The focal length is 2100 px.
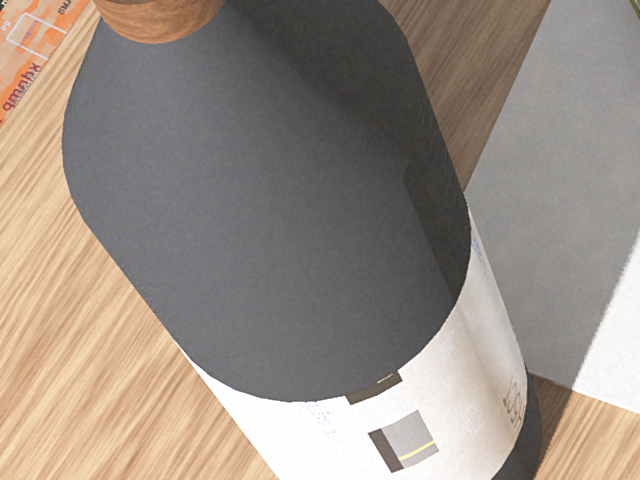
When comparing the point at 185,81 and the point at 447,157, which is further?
the point at 447,157

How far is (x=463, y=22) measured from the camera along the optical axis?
0.768 meters

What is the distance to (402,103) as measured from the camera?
0.483 m

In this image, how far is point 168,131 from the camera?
1.493ft

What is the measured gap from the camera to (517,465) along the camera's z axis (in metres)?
0.666

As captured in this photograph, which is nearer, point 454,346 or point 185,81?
point 185,81

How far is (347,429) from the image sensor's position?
0.569 meters

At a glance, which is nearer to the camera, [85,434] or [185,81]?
[185,81]

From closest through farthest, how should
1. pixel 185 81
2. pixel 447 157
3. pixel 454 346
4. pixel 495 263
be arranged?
pixel 185 81 < pixel 447 157 < pixel 454 346 < pixel 495 263

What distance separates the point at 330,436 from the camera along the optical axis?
57.3 centimetres

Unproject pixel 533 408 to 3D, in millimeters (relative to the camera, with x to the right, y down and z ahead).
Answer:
(69, 54, 675)

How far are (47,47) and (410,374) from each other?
138.0 centimetres

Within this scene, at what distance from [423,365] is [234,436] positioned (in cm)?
18.0

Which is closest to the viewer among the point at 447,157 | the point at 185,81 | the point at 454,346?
the point at 185,81

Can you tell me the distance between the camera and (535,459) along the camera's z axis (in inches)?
26.99

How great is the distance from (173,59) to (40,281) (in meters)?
0.333

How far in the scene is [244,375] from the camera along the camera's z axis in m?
0.536

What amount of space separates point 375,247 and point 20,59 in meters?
1.440

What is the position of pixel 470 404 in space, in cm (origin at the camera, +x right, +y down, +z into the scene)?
(4.3, 4.7, 59.8)

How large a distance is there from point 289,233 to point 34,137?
0.334m

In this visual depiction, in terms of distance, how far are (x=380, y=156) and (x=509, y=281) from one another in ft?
0.821

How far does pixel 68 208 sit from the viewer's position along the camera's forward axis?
772 millimetres

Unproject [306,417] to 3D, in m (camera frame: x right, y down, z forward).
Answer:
(-0.004, 0.047, 0.560)
